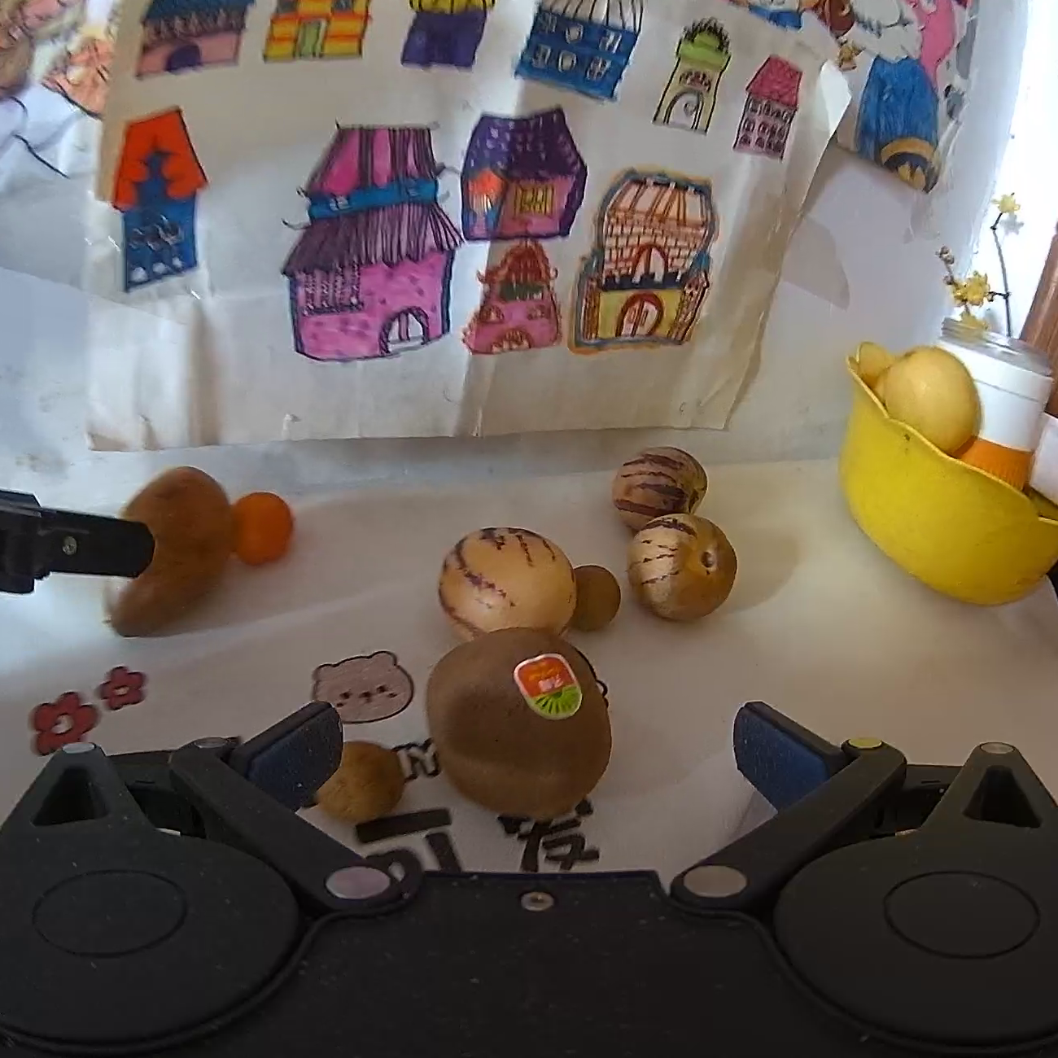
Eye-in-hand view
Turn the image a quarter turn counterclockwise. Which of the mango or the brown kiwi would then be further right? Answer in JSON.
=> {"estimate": "the brown kiwi"}
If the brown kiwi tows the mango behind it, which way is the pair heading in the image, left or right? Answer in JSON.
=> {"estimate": "right"}
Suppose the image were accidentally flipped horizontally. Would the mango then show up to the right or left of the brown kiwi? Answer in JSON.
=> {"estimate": "right"}
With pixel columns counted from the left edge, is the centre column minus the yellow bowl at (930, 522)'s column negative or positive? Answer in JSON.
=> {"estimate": "negative"}
